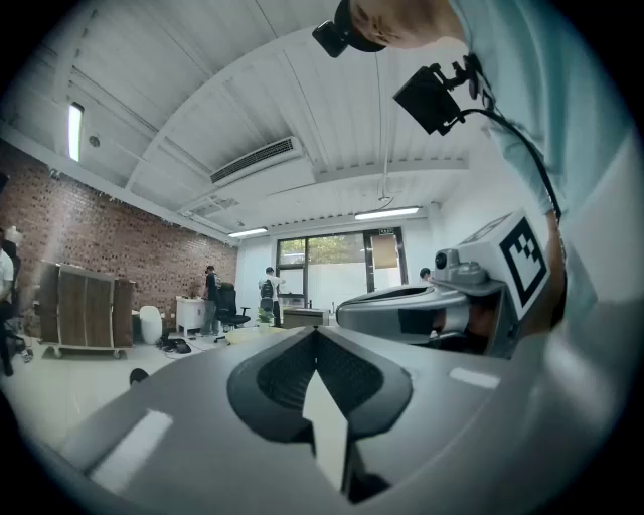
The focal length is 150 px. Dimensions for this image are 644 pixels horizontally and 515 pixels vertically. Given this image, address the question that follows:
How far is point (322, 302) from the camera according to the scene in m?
3.930

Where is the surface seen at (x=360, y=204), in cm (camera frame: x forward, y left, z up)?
(326.3, -89.4, 112.9)

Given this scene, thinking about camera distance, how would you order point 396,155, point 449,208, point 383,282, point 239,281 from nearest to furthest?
point 396,155
point 449,208
point 383,282
point 239,281

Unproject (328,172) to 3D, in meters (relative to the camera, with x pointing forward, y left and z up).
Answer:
(2.286, -0.126, 1.334)

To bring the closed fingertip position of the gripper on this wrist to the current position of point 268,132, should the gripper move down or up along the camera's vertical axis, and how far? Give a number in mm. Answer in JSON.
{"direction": "up", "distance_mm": 1592}

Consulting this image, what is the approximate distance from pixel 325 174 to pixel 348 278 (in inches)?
100.35

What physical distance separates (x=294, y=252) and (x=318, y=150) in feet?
9.917

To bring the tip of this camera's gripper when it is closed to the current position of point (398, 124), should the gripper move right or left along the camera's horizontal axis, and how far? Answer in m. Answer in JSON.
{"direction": "right", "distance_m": 0.930}

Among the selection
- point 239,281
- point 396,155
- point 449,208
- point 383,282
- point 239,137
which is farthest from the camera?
point 239,281

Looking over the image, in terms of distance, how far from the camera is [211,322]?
2.657 meters

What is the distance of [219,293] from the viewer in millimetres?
2796

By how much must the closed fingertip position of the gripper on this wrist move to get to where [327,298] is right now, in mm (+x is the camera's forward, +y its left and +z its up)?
(3805, -171, -1082)

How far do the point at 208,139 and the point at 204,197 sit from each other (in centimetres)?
108.1

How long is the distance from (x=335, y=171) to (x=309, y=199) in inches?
38.71

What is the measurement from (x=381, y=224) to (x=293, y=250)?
8.467 feet

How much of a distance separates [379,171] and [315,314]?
2551 mm

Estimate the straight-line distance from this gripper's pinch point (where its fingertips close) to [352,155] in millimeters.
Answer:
2411

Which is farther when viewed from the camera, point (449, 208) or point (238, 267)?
point (238, 267)

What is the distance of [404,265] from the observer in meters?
3.483

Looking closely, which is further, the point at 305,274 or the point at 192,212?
the point at 305,274

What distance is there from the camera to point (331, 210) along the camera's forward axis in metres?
3.542

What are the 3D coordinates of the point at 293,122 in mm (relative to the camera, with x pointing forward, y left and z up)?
(1429, 317, 1546)

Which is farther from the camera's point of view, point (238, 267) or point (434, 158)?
point (238, 267)

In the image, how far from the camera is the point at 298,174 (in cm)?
190.6

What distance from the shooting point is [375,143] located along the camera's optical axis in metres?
1.712

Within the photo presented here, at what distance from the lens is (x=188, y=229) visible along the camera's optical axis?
10.157ft

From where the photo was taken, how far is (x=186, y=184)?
2156 millimetres
